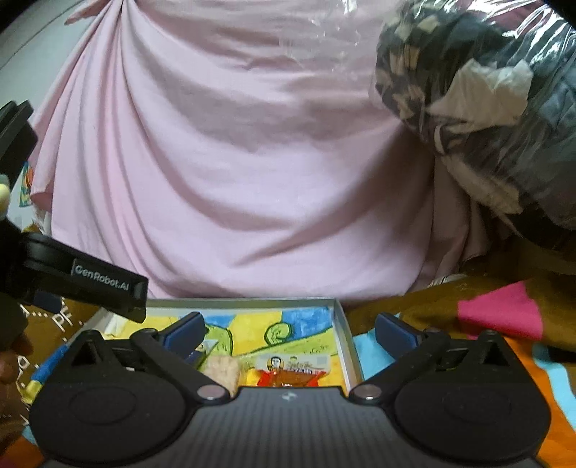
[request] Pixel (x=218, y=233) or pixel (x=455, y=144), which one's closer?
[reply] Going with pixel (x=455, y=144).
[request] Which is nearer in depth, pixel (x=73, y=266) or pixel (x=413, y=220)?
[reply] Pixel (x=73, y=266) is closer.
[request] Which is at less depth: pixel (x=417, y=441) or pixel (x=169, y=116)?
[reply] It looks like pixel (x=417, y=441) is nearer.
[request] Camera-to-pixel (x=256, y=74) range?
[reply] Pixel (x=256, y=74) sits about 43.9 cm away.
